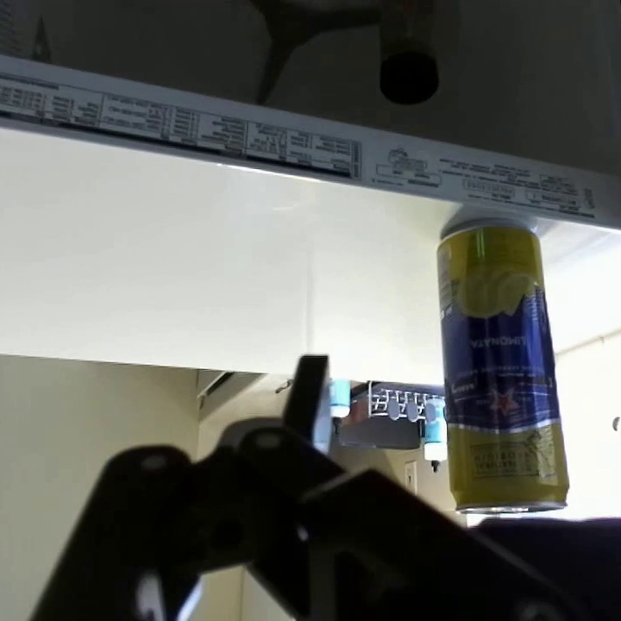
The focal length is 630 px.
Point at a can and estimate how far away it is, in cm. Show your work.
Pixel: (508, 467)
Edge pixels: (444, 370), (554, 362)
Size in pixels = √((554 - 444)² + (370 - 362)²) = 110 px
Actual size ≈ 5.4 cm
Distance = focal length × actual size / size in pixels = 630 × 5.4 / 110 = 30.9 cm
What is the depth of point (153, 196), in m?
0.308
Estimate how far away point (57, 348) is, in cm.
52.2
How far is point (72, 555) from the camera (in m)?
0.087
